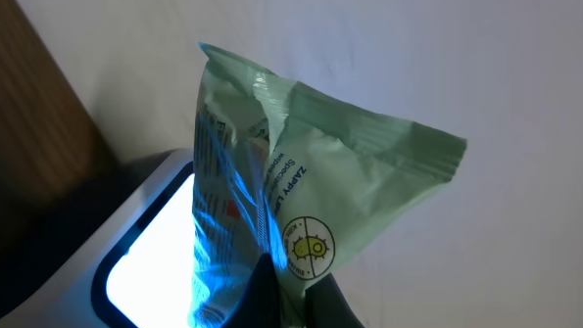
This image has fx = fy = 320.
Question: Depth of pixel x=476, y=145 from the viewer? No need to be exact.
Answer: ~23 centimeters

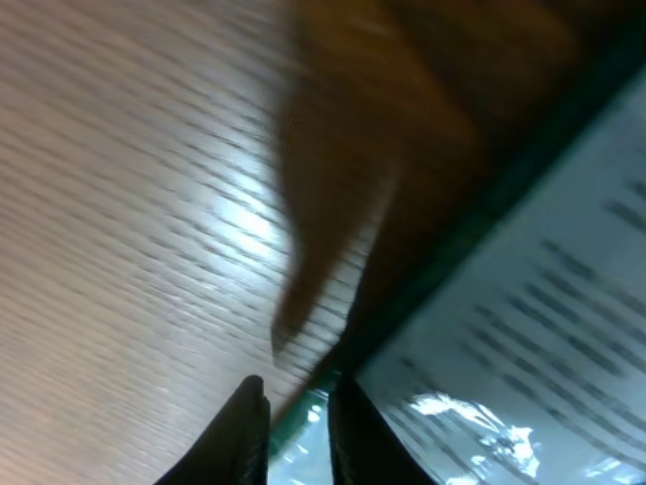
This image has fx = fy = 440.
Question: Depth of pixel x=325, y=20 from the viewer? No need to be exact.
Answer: ~7 centimeters

